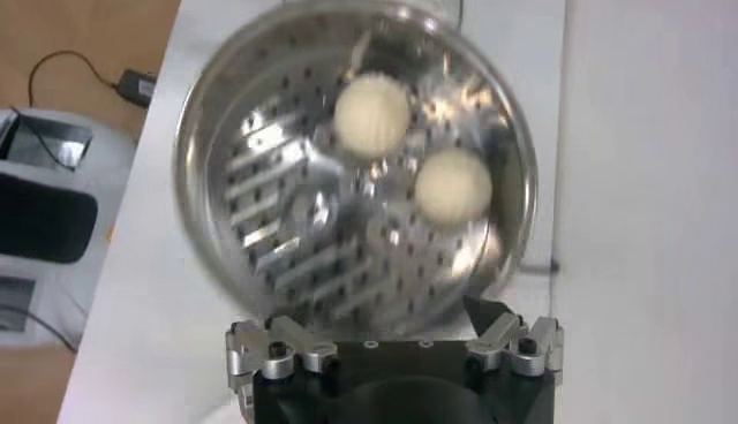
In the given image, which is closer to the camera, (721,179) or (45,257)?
(721,179)

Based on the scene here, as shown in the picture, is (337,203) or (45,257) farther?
(45,257)

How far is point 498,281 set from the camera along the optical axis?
0.305 meters

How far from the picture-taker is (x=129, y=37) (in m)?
1.221

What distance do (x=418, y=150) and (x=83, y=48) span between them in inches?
52.80

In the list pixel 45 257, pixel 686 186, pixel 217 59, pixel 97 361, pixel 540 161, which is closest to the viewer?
pixel 217 59

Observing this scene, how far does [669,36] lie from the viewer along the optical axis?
43.2 cm

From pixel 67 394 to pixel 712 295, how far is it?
2.176ft

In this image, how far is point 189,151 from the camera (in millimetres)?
290

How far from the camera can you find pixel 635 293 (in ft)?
1.344

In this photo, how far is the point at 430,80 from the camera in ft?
1.284

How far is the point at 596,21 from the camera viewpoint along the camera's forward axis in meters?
0.562

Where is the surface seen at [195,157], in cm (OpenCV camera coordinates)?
(-14.2, -5.0, 30.4)

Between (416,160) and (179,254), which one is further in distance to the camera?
(179,254)

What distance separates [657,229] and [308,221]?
0.366 metres

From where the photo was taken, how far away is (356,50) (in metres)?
0.380

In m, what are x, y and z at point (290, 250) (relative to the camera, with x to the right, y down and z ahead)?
(-0.075, 0.029, 0.350)

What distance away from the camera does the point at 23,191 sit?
0.784 m

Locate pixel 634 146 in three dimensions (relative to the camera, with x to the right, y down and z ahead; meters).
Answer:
(0.315, -0.087, 0.451)

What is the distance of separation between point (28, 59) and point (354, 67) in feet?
4.391

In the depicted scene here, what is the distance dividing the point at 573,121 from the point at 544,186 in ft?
0.357

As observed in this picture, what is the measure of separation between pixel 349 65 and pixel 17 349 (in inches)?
49.19

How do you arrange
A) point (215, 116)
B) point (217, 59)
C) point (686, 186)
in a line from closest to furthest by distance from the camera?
point (217, 59) < point (215, 116) < point (686, 186)
